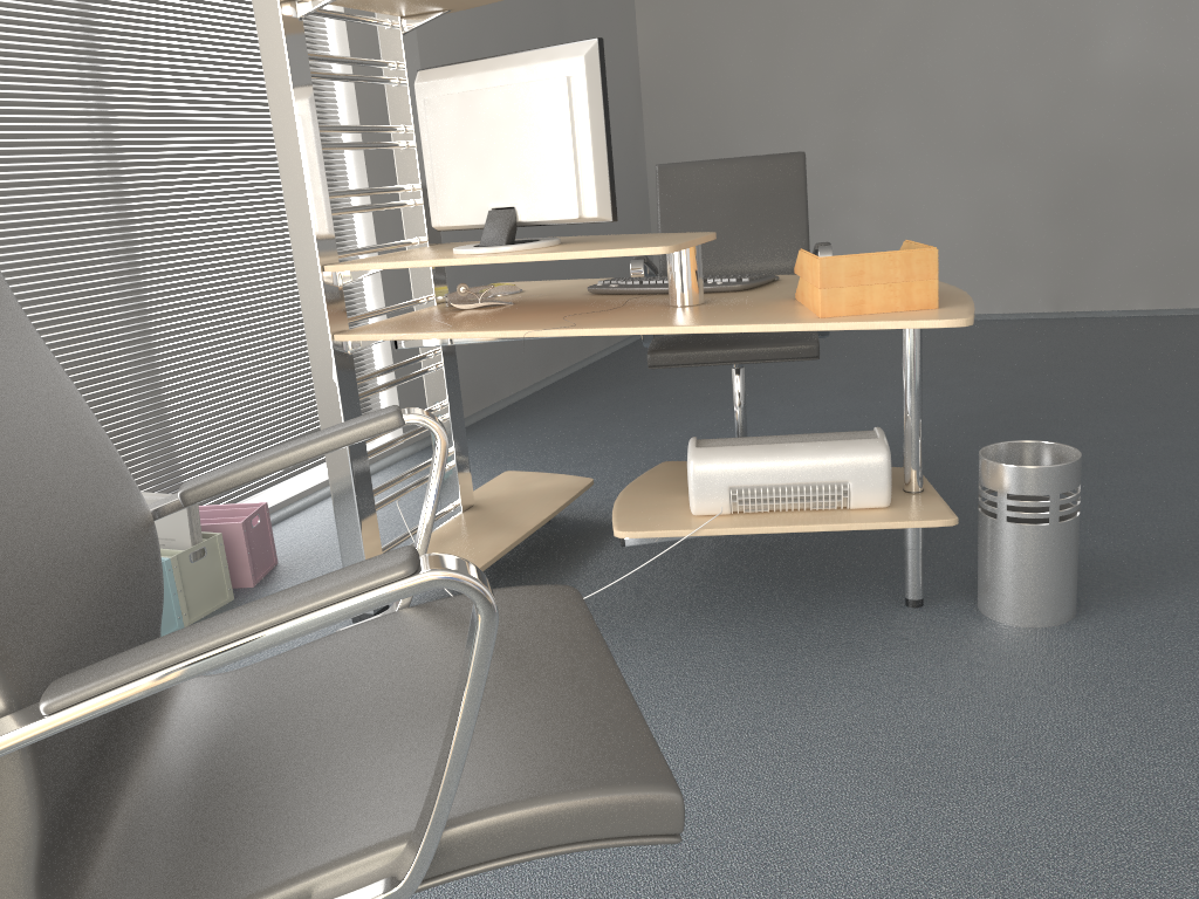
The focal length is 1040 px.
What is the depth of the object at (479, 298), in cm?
265.6
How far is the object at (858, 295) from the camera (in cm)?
213.8
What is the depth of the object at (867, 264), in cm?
212.3
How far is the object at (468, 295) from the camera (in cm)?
275.4
